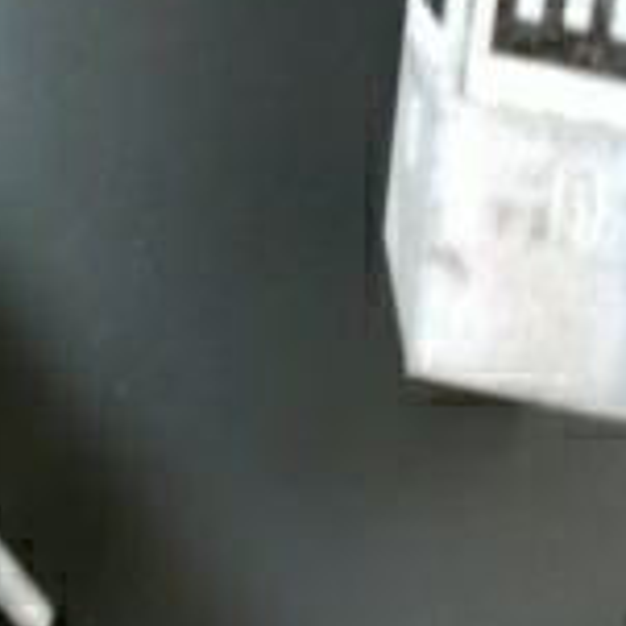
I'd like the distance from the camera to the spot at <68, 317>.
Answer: 0.107 m.
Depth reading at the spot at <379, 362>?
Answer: 0.109 m.
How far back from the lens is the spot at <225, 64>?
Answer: 0.099 m.
